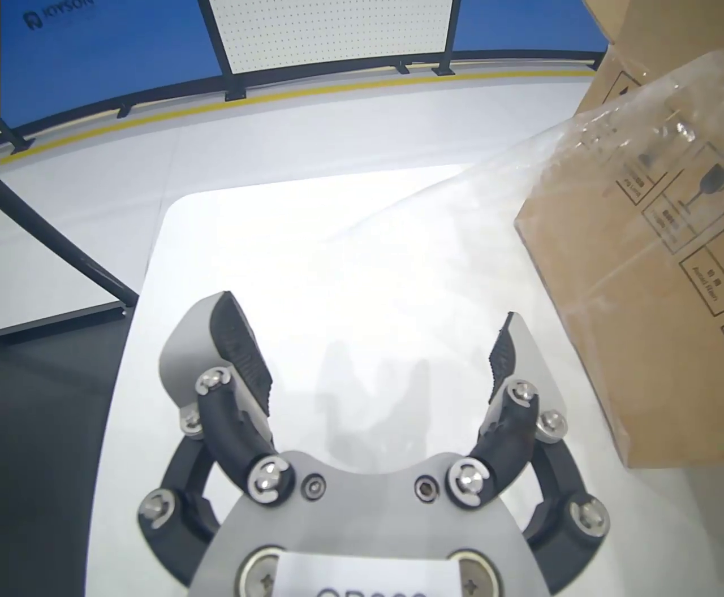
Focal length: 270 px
What's the distance to the box @ x=638, y=317 from the camera position?
(a) 11.0cm
(b) 16.0cm
b
From where this photo was taken, how far away is point x=177, y=370?
(a) 8.1cm
(b) 65.8cm
(c) 16.3cm
(d) 32.7cm
a
Depth of point x=457, y=307 from the viewer?
(a) 50.3cm
(b) 23.9cm
(c) 11.3cm
(d) 5.4cm
b
